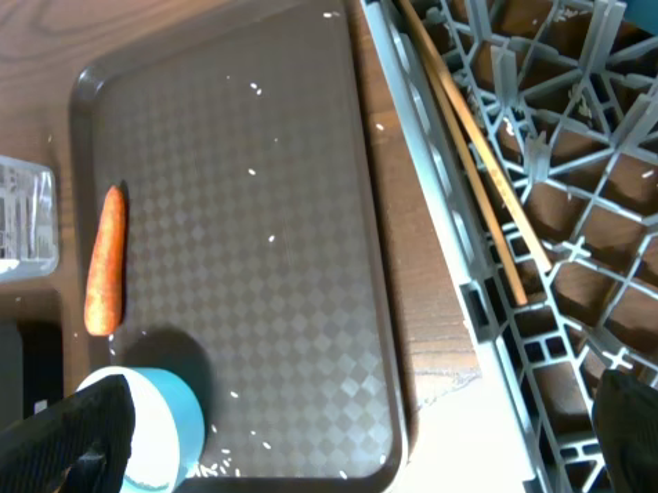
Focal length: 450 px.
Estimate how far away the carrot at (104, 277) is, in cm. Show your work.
True size ≈ 13.1 cm
Edge pixels: (102, 335), (108, 191)
Size in pixels = √((108 − 102)² + (335 − 191)²) = 144 px
Depth = focal length × true size ÷ size in pixels = 450 × 13.1 ÷ 144 = 40.9 cm
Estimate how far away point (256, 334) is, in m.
0.37
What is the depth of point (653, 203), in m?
0.28
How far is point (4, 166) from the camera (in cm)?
41.0
